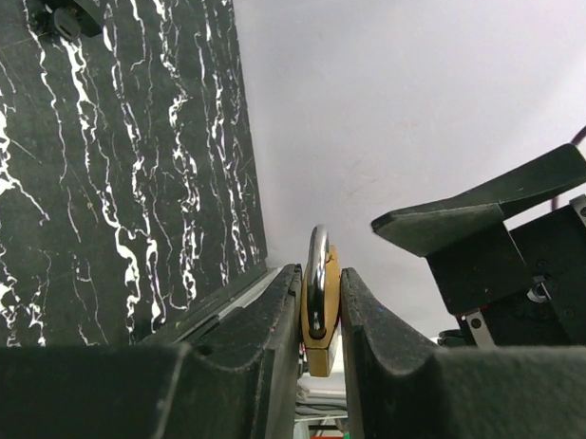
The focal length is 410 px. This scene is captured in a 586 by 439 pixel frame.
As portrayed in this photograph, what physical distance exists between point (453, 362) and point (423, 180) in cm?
74.2

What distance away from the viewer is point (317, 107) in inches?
30.55

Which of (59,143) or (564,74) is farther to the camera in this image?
(564,74)

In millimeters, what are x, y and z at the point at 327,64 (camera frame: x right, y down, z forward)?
(65, -288, 758)

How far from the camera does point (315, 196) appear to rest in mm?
808

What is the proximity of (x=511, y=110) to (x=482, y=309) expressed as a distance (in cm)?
56.5

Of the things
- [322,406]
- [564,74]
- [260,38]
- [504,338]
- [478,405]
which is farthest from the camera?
[322,406]

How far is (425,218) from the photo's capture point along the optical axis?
0.619 feet

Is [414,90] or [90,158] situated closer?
[90,158]

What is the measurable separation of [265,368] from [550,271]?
0.210 m

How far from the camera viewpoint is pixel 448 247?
0.230 metres

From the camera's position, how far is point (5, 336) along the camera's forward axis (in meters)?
0.340

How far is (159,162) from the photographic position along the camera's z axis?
53.8cm

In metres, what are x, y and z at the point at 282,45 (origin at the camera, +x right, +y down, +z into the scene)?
(-0.018, -0.329, 0.779)

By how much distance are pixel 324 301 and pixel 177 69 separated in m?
0.546

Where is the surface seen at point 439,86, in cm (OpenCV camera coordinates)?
(25.6, -23.2, 69.8)

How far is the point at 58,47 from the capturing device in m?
0.408

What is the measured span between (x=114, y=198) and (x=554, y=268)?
0.420m

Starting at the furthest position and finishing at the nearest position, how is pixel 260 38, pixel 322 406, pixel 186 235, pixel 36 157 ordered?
1. pixel 322 406
2. pixel 260 38
3. pixel 186 235
4. pixel 36 157

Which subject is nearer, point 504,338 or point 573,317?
point 573,317

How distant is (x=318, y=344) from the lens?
5.02 inches

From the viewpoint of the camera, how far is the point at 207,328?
2.000 ft

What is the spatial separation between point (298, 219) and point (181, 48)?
0.374m
